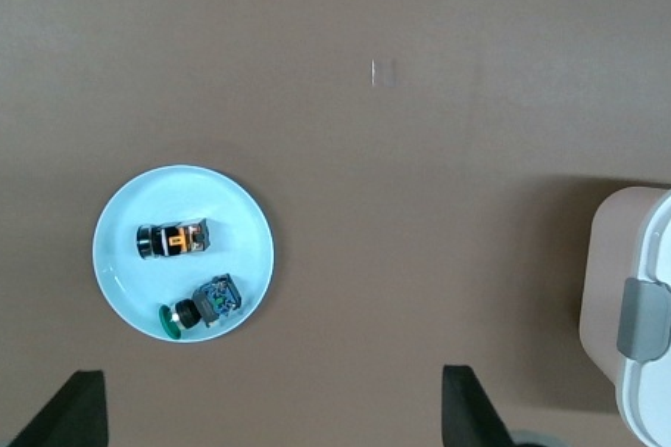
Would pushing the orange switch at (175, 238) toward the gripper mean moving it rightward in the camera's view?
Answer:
yes
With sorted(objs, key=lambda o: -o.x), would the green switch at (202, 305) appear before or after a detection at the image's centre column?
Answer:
after
